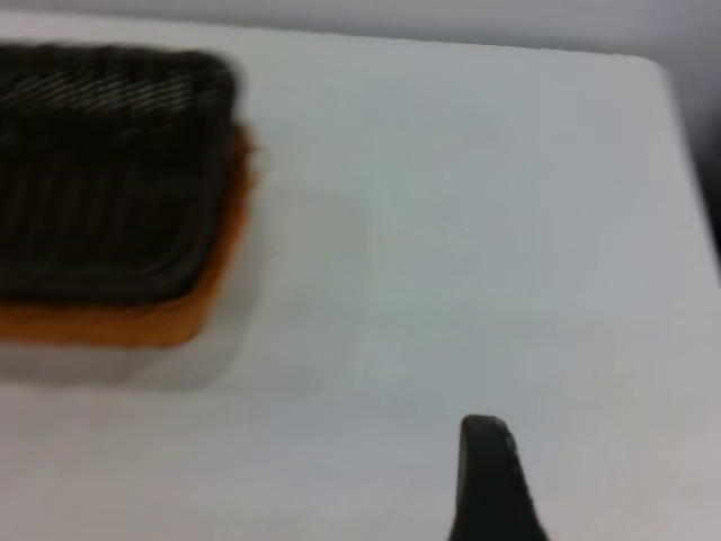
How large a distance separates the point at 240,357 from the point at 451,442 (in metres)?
0.17

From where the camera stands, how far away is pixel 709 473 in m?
0.48

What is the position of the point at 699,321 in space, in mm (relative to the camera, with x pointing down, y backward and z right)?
(36, -546, 272)

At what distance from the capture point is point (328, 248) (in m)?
0.58

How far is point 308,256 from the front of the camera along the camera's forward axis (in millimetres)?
571

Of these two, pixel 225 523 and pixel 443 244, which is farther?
pixel 443 244

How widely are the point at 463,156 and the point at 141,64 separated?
0.29 meters

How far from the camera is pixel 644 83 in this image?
0.70 metres

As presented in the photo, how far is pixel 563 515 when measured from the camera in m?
0.46

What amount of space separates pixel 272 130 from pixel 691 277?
0.39m

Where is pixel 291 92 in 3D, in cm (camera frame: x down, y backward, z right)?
(-18.1, -67.7, -6.2)

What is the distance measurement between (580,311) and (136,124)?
0.39 metres

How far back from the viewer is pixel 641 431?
0.49 m

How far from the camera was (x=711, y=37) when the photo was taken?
72.4 centimetres

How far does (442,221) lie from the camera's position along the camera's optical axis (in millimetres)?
594

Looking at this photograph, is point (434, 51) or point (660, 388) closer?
point (660, 388)

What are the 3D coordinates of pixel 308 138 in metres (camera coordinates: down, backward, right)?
(-0.130, -0.644, -0.043)

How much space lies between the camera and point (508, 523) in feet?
0.29

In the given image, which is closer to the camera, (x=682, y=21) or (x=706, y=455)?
(x=706, y=455)

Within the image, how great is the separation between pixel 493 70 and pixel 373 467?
430 mm

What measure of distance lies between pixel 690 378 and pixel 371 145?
33.2 cm
